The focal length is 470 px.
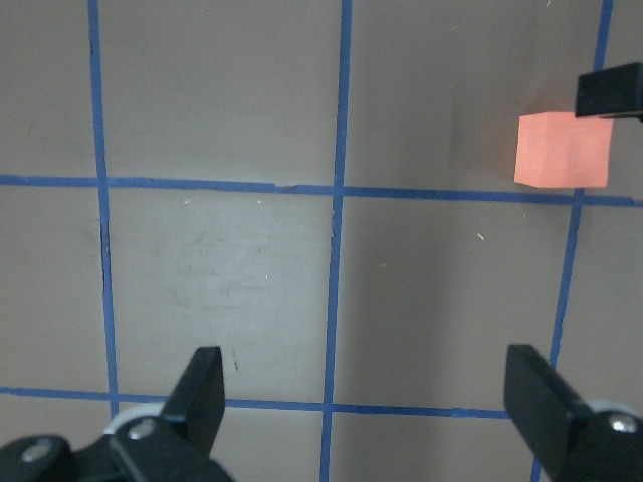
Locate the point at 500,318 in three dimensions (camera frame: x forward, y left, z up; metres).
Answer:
(0.498, -0.181, -0.084)

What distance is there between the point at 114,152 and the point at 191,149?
0.258ft

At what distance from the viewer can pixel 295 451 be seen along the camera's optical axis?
1.760ft

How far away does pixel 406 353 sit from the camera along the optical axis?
50.9 cm

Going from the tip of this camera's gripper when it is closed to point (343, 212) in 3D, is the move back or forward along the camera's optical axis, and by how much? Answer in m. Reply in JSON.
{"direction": "forward", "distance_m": 0.319}

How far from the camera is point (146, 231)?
488 millimetres

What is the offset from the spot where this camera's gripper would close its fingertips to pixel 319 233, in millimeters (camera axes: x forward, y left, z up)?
(324, 22, 45)

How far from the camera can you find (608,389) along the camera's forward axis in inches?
20.18

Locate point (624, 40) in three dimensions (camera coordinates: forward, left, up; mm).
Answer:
(440, -277, 187)

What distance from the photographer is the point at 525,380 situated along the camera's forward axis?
12.8cm

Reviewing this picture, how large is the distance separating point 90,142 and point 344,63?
0.263m

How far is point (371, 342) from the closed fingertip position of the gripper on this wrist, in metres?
0.357

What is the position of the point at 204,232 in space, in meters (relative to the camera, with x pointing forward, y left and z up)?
(0.486, 0.130, 0.007)

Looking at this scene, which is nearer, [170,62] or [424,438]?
[170,62]

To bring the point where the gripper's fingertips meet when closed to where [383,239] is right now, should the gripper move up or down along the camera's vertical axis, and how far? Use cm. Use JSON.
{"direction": "up", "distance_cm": 3.9}

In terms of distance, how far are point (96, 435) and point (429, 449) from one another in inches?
15.00

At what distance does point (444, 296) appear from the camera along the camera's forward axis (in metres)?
0.495

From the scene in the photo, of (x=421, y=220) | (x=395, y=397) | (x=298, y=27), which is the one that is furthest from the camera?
(x=395, y=397)

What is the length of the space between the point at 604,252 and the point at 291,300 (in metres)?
0.327

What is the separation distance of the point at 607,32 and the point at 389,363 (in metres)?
0.389

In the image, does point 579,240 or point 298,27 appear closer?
point 298,27

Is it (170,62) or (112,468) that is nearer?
(112,468)

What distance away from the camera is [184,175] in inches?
18.68

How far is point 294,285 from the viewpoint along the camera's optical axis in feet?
1.628

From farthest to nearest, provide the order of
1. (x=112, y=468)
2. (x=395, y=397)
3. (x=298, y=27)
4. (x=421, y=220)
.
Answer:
(x=395, y=397) > (x=421, y=220) > (x=298, y=27) > (x=112, y=468)

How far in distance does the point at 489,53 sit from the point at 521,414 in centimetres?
39.7

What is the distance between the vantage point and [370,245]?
48.5cm
